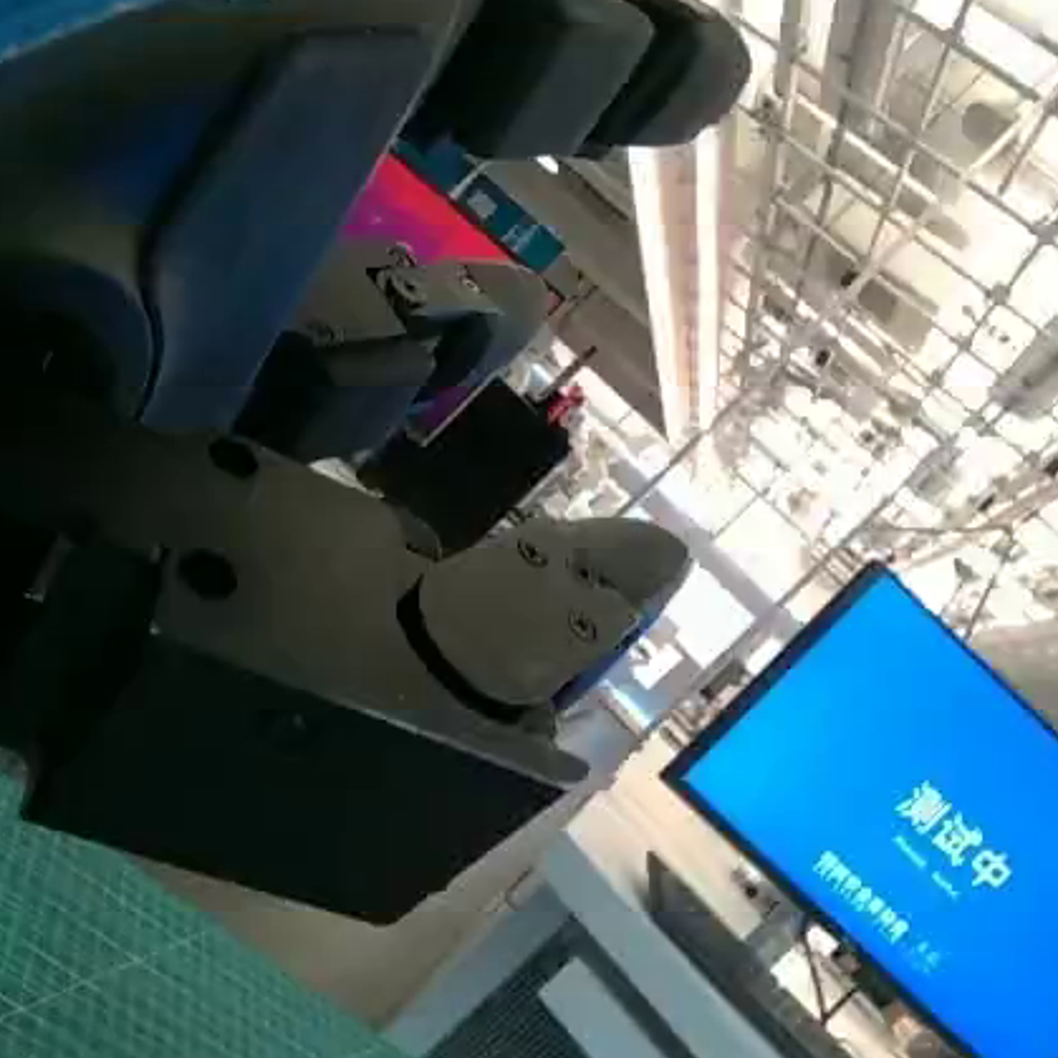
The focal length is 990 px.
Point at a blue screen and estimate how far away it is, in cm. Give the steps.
Location: (933, 849)
Edge pixels: (846, 941), (1050, 730)
Size in the image = sqrt((1050 - 846)^2 + (941 - 730)^2) = 293 px
Real size ≈ 31.6 cm
Depth = focal length * real size / size in the image = 990 * 31.6 / 293 = 106.8 cm
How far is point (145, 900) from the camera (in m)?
0.444
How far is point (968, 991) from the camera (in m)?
1.017
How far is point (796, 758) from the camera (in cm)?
105.0
